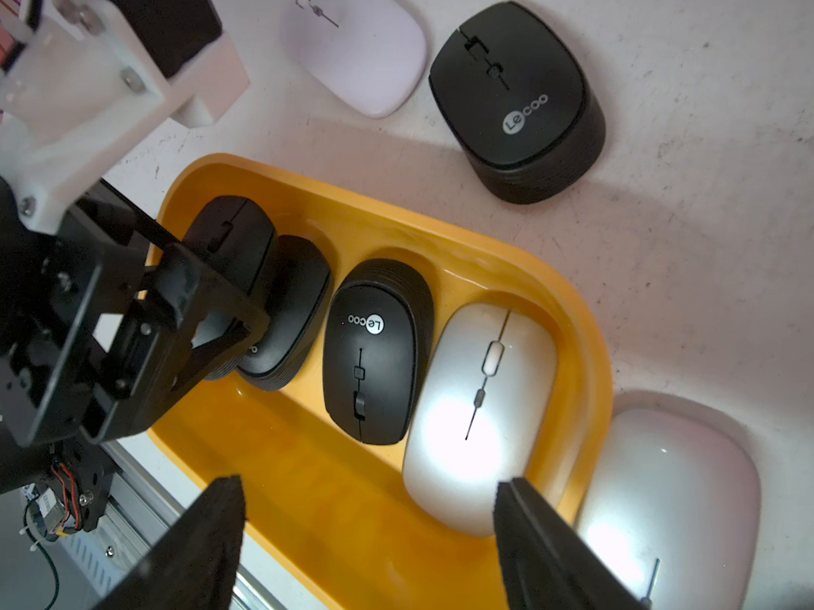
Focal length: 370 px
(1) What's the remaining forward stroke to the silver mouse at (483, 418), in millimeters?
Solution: To be level with the silver mouse at (483, 418), the gripper must still advance 70 millimeters.
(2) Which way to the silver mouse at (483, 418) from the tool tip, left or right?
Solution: To reach the silver mouse at (483, 418), the hand has to go right.
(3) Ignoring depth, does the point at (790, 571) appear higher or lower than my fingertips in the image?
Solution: In the image, the point at (790, 571) appears lower than the fingertips.
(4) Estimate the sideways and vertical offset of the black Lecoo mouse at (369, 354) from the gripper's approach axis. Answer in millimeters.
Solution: The in-plane displacement from the gripper axis to the black Lecoo mouse at (369, 354) amounts to 7 millimeters to the left and 31 millimeters down.
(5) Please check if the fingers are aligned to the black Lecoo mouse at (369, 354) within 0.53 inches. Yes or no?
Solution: No.
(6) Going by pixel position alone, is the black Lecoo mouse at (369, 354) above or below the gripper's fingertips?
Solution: In the camera image, the black Lecoo mouse at (369, 354) is above the gripper's fingertips.
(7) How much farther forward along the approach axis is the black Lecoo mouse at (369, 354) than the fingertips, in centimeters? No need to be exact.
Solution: To be level with the black Lecoo mouse at (369, 354), the gripper must still advance 10 centimeters.
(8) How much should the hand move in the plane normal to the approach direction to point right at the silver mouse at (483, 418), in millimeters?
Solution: The in-plane displacement from the gripper axis to the silver mouse at (483, 418) amounts to 49 millimeters to the right and 43 millimeters down.
